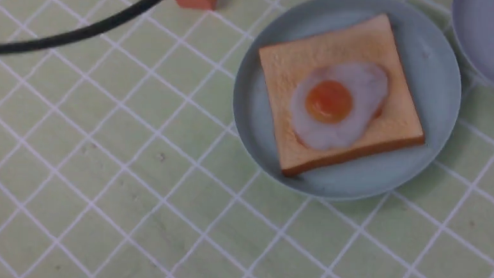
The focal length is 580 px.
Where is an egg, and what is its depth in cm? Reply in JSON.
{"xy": [339, 96], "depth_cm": 46.6}
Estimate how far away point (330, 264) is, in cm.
44.3
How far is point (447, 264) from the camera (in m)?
0.429
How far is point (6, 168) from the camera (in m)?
0.521
